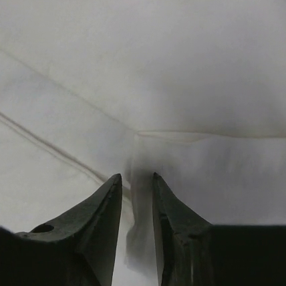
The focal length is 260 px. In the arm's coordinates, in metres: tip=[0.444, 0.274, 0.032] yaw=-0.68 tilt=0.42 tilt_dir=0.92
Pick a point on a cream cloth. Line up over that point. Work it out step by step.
Cream cloth: pixel (194, 55)
Where the gripper would land: (136, 174)
Offset right in the picture ≈ 0.028 m
Offset up in the picture ≈ 0.067 m
Picture right, in the arm's axes = (cos(yaw), sin(yaw)) = (cos(-0.68), sin(-0.68)) = (0.778, -0.629)
Picture up, in the arm's axes = (-sin(yaw), cos(yaw)) = (0.629, 0.778)
Move = offset right × picture right + offset up × picture up = 0.028 × (0.778, -0.629) + 0.067 × (0.629, 0.778) = (0.064, 0.035) m
Goal = tip + move = (0.444, 0.274) + (0.064, 0.035) = (0.508, 0.309) m
Length of the move = √(0.064² + 0.035²) = 0.073 m
Lined up before moving (within 0.02 m)? 0.073 ≥ 0.02, so no
